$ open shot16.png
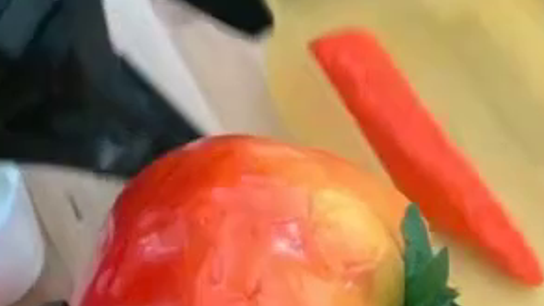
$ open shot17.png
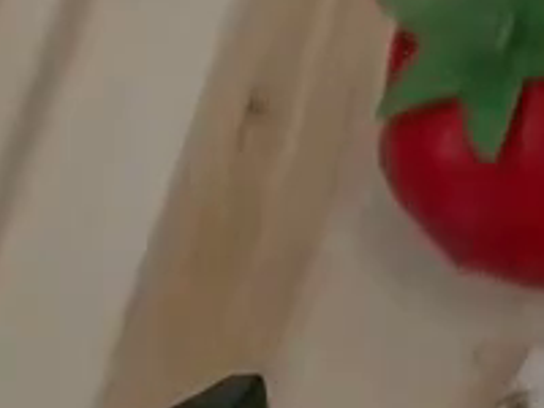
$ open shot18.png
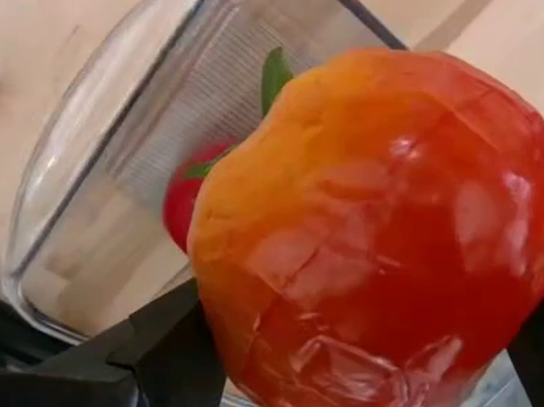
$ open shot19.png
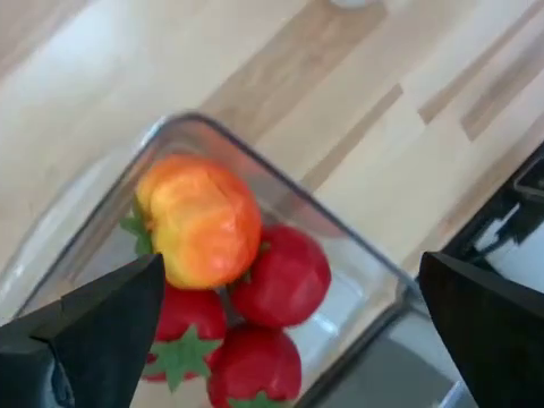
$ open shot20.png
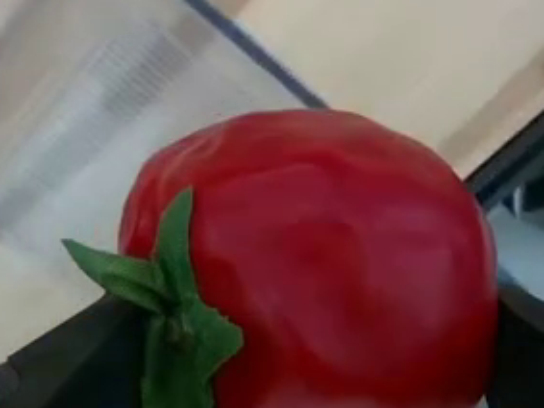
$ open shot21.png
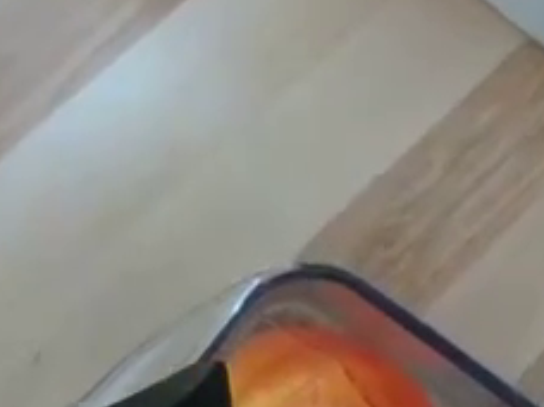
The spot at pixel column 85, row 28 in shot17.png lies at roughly 23.9 cm from the camera.
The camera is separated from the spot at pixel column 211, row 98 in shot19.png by 25.4 cm.
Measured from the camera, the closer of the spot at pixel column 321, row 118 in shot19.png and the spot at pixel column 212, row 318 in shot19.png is the spot at pixel column 212, row 318 in shot19.png.
